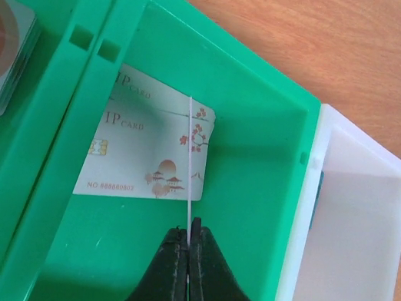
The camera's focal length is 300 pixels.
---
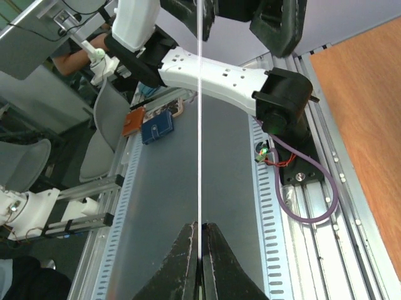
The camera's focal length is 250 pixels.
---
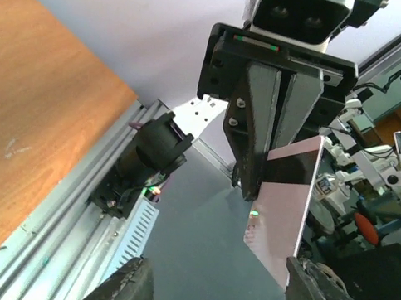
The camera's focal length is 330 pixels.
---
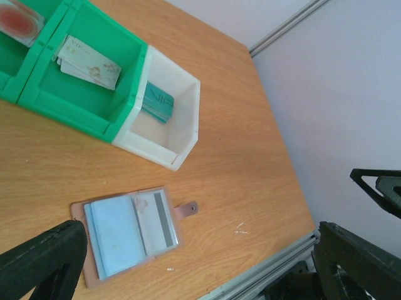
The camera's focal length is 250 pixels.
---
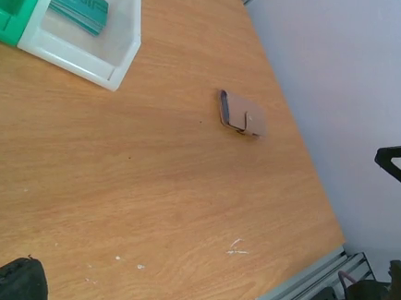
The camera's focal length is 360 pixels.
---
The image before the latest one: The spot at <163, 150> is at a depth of 39.2 centimetres.
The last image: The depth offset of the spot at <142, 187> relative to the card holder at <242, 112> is -21.9 centimetres.
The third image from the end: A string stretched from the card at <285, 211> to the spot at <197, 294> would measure 48.9 centimetres.
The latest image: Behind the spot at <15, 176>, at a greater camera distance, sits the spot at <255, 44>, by 53.4 centimetres.
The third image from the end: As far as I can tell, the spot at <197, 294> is 55.8 centimetres from the camera.
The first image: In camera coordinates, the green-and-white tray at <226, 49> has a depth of 13.0 centimetres.
